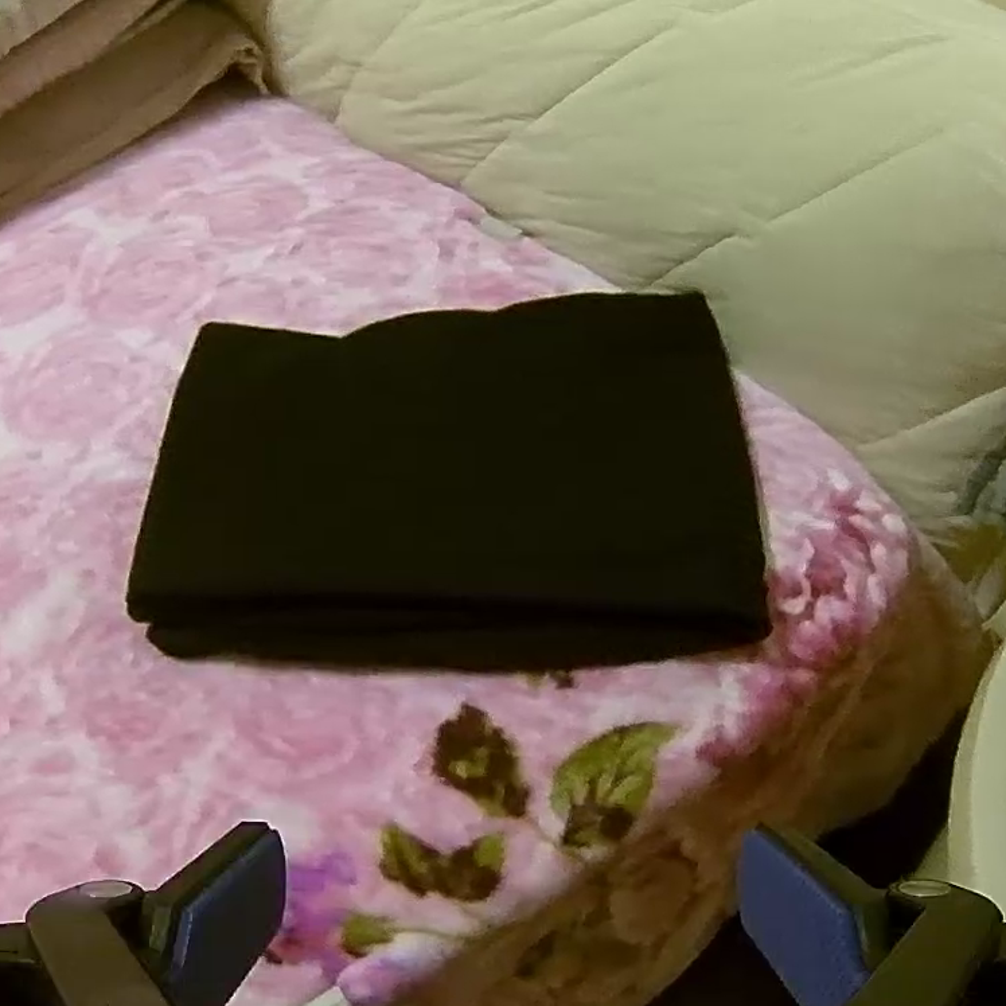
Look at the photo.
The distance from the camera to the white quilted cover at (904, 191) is 52.7 cm.
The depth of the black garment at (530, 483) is 56.6 cm.
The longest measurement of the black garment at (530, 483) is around 36.0 cm.
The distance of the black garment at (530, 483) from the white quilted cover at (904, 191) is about 29.2 cm.
